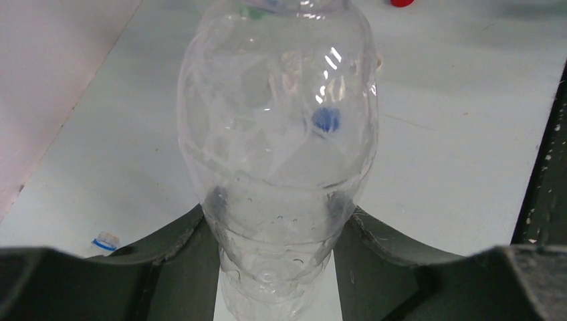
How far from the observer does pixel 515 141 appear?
292 millimetres

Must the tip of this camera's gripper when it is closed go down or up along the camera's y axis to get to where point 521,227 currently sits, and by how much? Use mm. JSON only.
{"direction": "down", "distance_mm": 45}

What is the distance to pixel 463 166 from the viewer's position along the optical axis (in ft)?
0.983

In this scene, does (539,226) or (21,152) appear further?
(21,152)

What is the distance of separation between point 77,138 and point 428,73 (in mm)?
583

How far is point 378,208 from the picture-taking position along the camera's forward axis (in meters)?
0.313

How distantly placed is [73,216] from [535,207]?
60.7 cm

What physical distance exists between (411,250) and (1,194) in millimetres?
706

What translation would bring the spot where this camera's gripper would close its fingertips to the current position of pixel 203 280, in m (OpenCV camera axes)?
(-0.025, 0.023, -0.052)

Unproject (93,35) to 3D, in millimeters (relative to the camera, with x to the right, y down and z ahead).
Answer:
(-376, -246, 559)

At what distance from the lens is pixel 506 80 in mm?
314

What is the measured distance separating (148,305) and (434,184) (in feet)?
1.005

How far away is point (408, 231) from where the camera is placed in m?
0.296

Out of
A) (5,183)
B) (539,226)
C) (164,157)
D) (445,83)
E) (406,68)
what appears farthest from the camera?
(5,183)

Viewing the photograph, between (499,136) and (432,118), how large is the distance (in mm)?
67

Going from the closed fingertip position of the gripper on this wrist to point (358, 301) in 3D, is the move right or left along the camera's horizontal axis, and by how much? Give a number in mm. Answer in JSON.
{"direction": "right", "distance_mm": 27}

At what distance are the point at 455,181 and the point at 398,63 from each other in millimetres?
162

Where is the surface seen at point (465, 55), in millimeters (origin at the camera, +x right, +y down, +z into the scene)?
(214, -125, 338)

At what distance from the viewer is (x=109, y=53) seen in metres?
0.578

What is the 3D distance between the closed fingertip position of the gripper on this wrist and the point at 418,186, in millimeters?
215

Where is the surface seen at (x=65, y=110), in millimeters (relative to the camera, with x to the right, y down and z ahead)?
(-432, -100, 557)

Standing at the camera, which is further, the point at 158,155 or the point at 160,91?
the point at 160,91

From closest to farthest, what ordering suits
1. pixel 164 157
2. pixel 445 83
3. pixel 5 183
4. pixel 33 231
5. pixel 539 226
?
pixel 539 226, pixel 445 83, pixel 164 157, pixel 33 231, pixel 5 183

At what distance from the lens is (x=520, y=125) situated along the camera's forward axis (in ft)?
0.968

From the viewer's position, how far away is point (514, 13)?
0.335 meters

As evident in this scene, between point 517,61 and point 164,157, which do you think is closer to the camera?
point 517,61

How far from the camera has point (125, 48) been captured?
1.853 ft
